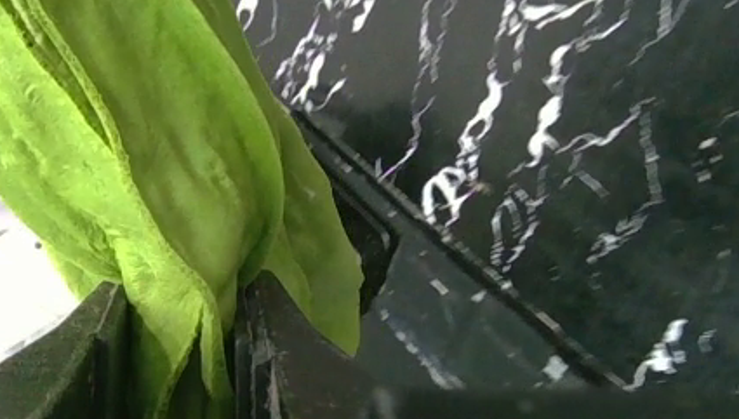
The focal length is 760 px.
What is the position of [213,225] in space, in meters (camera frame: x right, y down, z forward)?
(-0.025, 0.002, 0.116)

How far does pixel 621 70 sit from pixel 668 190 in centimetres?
5.3

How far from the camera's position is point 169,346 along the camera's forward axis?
0.112 metres

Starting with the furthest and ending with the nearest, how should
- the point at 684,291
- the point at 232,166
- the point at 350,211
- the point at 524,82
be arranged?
the point at 350,211 → the point at 524,82 → the point at 684,291 → the point at 232,166

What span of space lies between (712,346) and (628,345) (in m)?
0.036

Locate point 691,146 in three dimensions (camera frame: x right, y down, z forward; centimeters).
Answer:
(12.4, -2.5, 32.4)

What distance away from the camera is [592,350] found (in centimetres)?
37.3

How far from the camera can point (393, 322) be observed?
0.471 m

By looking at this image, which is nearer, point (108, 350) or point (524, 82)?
point (108, 350)

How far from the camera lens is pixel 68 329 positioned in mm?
101

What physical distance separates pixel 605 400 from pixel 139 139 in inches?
3.34

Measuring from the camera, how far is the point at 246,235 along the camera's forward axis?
0.408 feet

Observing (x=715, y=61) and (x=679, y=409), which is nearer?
(x=679, y=409)

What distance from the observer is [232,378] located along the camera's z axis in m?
0.115

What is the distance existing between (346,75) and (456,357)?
0.178m

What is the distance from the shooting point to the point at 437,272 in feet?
1.451

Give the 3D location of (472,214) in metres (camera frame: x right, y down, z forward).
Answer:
(0.051, 0.003, 0.413)

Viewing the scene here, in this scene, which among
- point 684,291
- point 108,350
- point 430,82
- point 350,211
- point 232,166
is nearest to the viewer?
point 108,350

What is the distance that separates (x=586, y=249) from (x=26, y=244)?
0.305 meters

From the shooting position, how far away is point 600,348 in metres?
0.370

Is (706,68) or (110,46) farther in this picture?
(706,68)

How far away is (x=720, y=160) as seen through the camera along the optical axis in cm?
31.7

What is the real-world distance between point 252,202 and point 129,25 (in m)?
0.036
